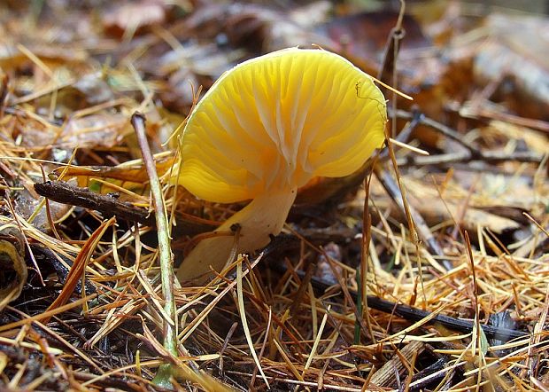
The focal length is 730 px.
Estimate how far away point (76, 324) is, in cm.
14.9
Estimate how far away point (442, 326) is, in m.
0.168
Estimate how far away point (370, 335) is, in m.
0.166
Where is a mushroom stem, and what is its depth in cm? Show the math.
Pixel: (248, 239)
Edges: (179, 278), (297, 192)
Span in the image = √((297 − 179)² + (278 − 192)²) = 146 px
True span ≈ 3.6 cm
Depth = focal length × true span ÷ span in the image = 730 × 3.6 ÷ 146 = 18.0 cm
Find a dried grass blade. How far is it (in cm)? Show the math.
Pixel: (245, 321)
Edges: (236, 264), (268, 388)
Span in the image = √((268 − 236)² + (388 − 264)²) = 128 px
True span ≈ 2.8 cm
Depth = focal length × true span ÷ span in the image = 730 × 2.8 ÷ 128 = 16.0 cm
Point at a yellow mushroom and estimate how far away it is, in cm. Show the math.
Pixel: (274, 142)
Edges: (177, 275), (351, 64)
Span in the image = √((351 − 177)² + (275 − 64)²) = 273 px
True span ≈ 6.2 cm
Depth = focal length × true span ÷ span in the image = 730 × 6.2 ÷ 273 = 16.6 cm
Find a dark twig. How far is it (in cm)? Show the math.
Pixel: (416, 311)
Edges: (271, 265), (526, 343)
Span in the image = √((526 − 271)² + (343 − 265)²) = 267 px
True span ≈ 6.2 cm
Depth = focal length × true span ÷ span in the image = 730 × 6.2 ÷ 267 = 17.0 cm
